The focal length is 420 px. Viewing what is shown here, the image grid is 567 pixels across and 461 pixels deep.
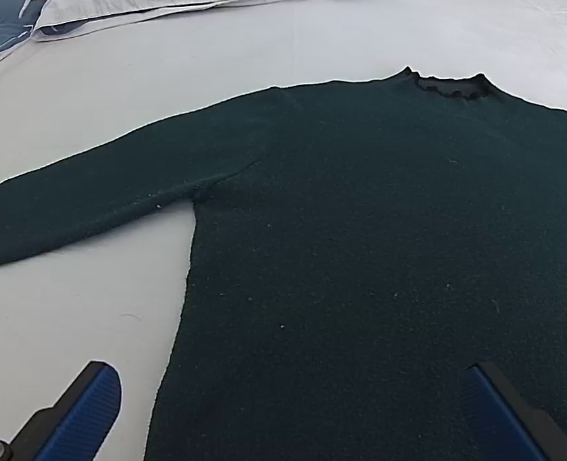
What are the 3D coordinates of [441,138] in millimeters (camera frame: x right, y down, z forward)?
(144, -84, 353)

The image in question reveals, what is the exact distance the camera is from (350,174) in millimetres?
317

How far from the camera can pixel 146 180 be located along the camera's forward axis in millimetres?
327

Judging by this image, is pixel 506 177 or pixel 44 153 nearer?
pixel 506 177

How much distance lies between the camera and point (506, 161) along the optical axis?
1.065 feet

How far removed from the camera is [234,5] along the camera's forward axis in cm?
69.4

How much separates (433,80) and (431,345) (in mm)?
360

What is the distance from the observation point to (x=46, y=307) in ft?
0.824

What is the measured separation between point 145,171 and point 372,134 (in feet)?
0.655

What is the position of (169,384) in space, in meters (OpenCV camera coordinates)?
(-0.062, 0.083, 0.208)

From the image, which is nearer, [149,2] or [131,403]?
[131,403]

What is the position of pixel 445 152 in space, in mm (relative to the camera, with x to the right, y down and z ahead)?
(139, -68, 336)

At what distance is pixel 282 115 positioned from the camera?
0.384m

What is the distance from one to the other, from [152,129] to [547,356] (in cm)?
37.3

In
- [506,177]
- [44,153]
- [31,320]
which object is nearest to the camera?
[31,320]

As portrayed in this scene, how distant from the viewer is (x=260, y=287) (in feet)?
0.817

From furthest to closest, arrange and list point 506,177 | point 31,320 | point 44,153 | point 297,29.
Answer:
point 297,29, point 44,153, point 506,177, point 31,320

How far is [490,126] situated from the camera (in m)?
0.375

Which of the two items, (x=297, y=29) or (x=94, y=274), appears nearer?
(x=94, y=274)

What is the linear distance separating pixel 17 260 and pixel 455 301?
31.7cm

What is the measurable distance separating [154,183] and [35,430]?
26.8cm

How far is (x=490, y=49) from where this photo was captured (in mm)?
555

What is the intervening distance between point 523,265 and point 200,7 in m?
0.700
